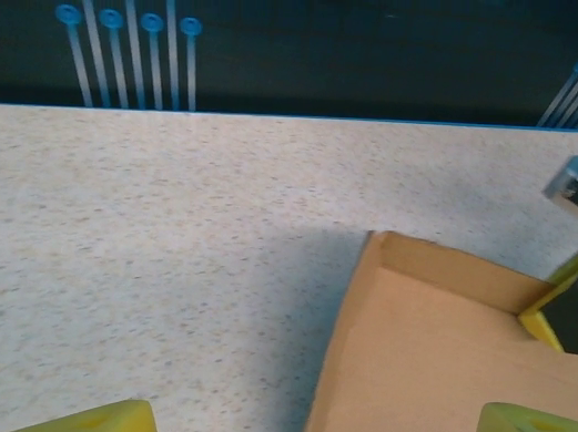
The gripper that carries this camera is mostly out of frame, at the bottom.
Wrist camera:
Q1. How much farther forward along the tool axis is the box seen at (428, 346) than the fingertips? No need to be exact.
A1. Estimated 0.19 m.

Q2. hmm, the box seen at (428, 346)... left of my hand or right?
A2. Right.

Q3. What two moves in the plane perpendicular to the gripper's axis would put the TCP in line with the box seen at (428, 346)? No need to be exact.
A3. Move 0.08 m to the right and 0.13 m down.

